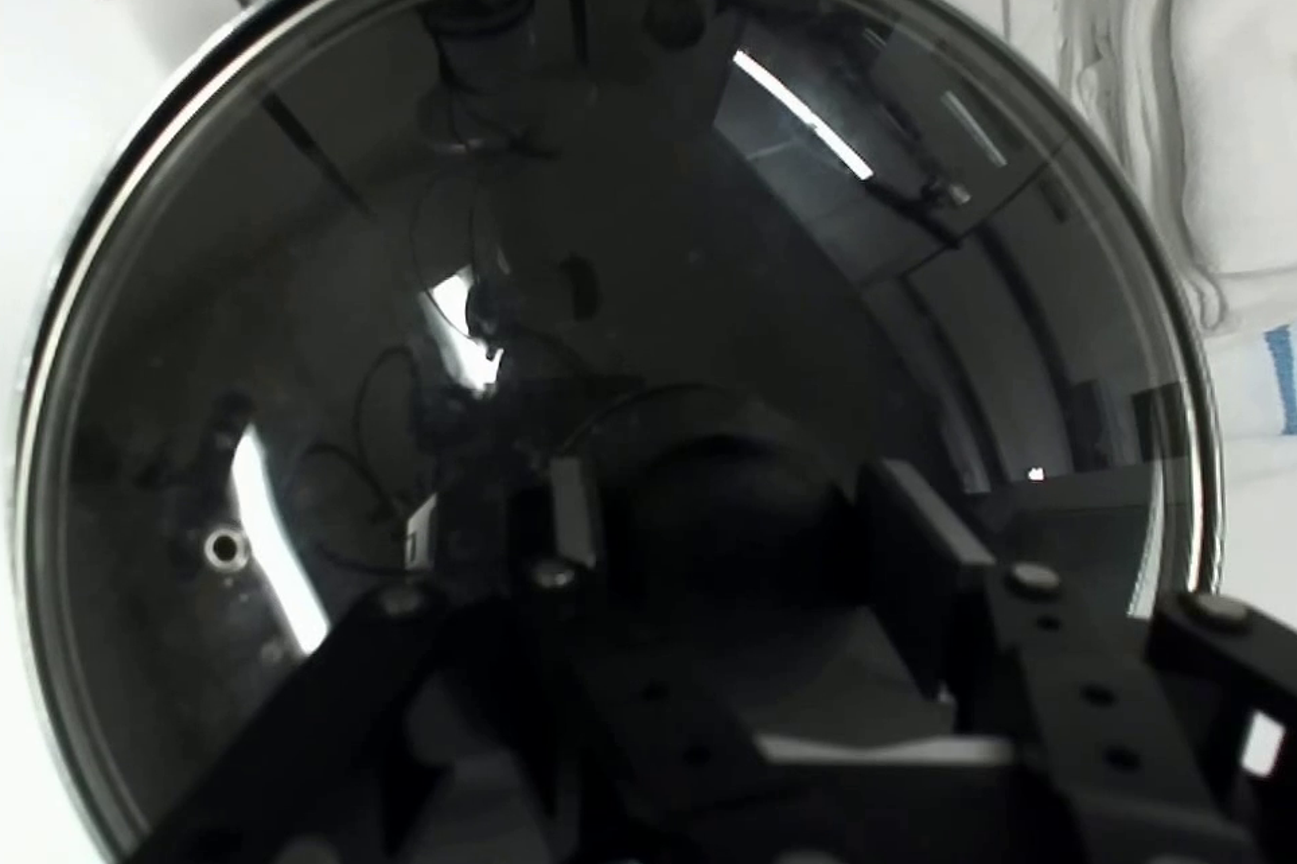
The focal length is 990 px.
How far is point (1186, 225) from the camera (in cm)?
29.5
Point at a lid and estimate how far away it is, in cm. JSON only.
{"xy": [616, 197], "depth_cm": 20.3}
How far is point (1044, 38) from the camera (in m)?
0.317
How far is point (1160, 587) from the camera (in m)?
0.212
